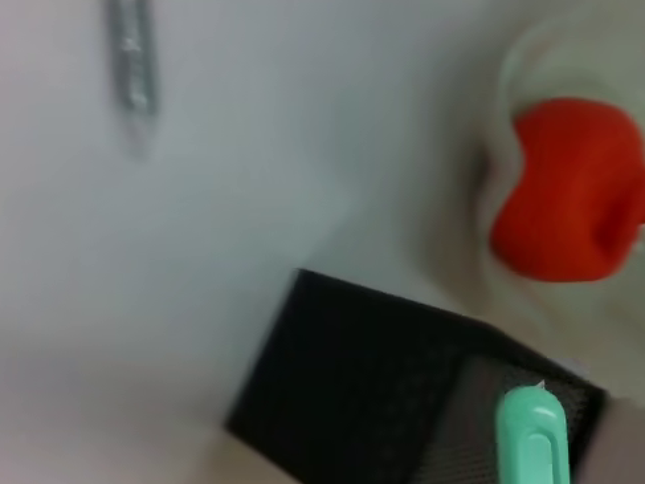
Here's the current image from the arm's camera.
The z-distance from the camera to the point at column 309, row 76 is 0.319 meters.
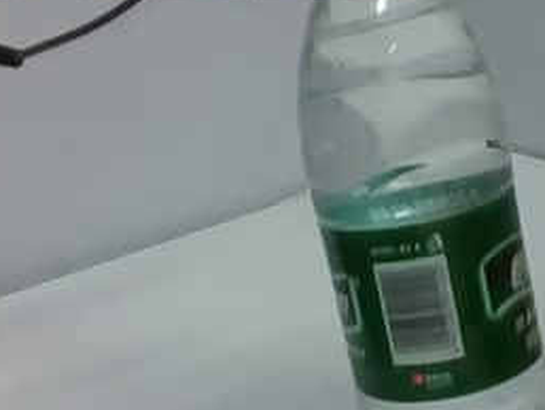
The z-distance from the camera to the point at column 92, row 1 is 0.860 meters.
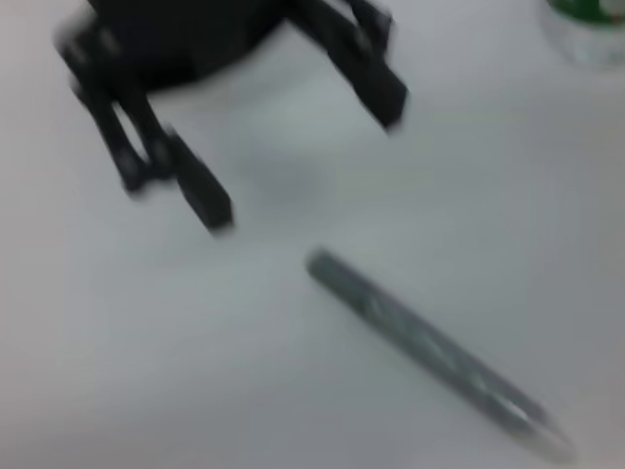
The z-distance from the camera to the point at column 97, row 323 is 0.379 meters.
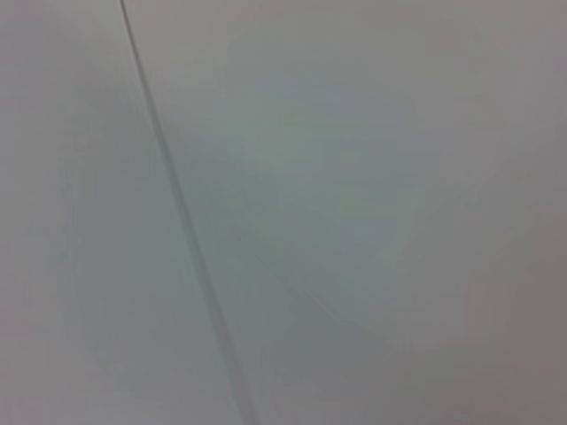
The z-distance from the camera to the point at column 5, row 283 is 0.500 meters.
